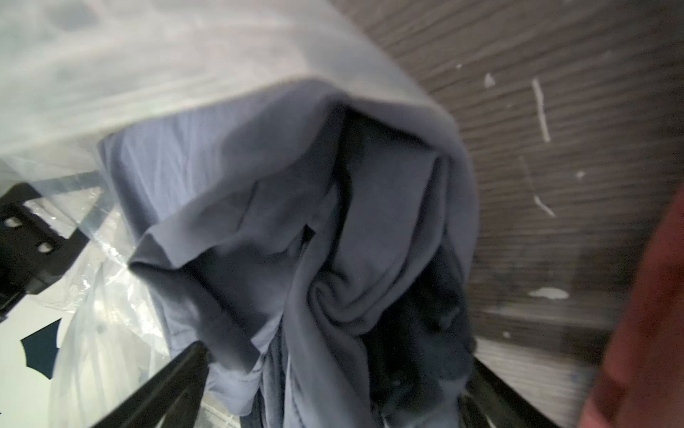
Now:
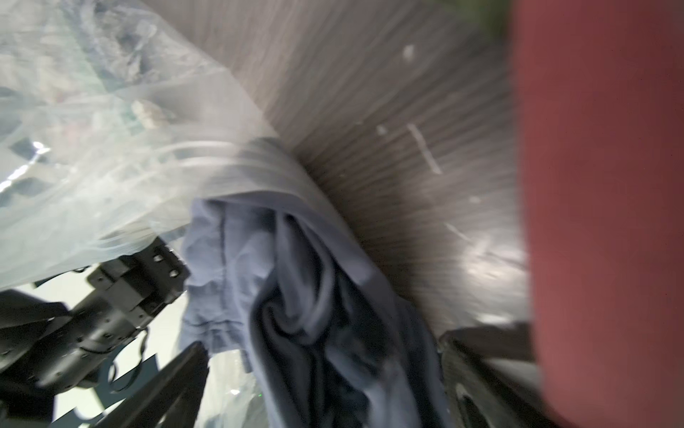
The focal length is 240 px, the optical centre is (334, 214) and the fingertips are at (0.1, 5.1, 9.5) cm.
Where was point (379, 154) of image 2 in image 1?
[473, 110]
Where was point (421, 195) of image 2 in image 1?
[514, 164]
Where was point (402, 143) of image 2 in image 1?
[513, 101]
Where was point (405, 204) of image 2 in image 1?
[488, 172]
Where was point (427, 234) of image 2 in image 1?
[503, 207]
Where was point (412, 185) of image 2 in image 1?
[506, 151]
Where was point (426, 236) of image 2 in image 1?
[501, 209]
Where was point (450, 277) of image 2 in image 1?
[512, 252]
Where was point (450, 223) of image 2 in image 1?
[538, 196]
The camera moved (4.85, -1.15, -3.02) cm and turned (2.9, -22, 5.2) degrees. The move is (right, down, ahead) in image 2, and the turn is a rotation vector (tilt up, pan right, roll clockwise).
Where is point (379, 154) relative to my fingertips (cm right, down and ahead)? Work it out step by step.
In image 1: (473, 110)
Lens distortion: small
With the camera's turn undone = (473, 110) rotated by (-2.9, 22, -5.2) degrees = (619, 66)
Shift in x = 619 - 379 = 240 px
Pixels from centre = 619 - 334 = 285 px
Depth = (focal length * move right - pixels from centre * move ahead) / shift = (240 * 4.85 - 285 * (-3.02)) / 240 = (1164 - (-860.7)) / 240 = 2024.7 / 240 = 8.4 cm
Right of the camera = (x - centre x) * depth / focal length = (379 - 334) * 8.4 / 240 = 1.6 cm
Down from the camera = (y - centre y) * depth / focal length = (154 - 214) * 8.4 / 240 = -2.1 cm
Offset = (right, down, depth) - fingertips = (1.6, -2.1, 8.4) - (0.1, 5.1, 9.5) = (1.5, -7.2, -1.1) cm
Between the fingers? no
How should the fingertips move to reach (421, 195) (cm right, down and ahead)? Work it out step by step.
In image 1: (514, 164)
Lens distortion: small
With the camera's turn undone = (514, 164) rotated by (-2.9, 22, -5.2) degrees = (716, 124)
Shift in x = 716 - 421 = 295 px
Pixels from centre = 716 - 334 = 382 px
Depth = (focal length * move right - pixels from centre * move ahead) / shift = (240 * 4.85 - 382 * (-3.02)) / 295 = (1164 - (-1153.64)) / 295 = 2317.64 / 295 = 7.9 cm
Right of the camera = (x - centre x) * depth / focal length = (421 - 334) * 7.9 / 240 = 2.9 cm
Down from the camera = (y - centre y) * depth / focal length = (195 - 214) * 7.9 / 240 = -0.6 cm
Offset = (right, down, depth) - fingertips = (2.9, -0.6, 7.9) - (0.1, 5.1, 9.5) = (2.8, -5.7, -1.6) cm
Between the fingers? no
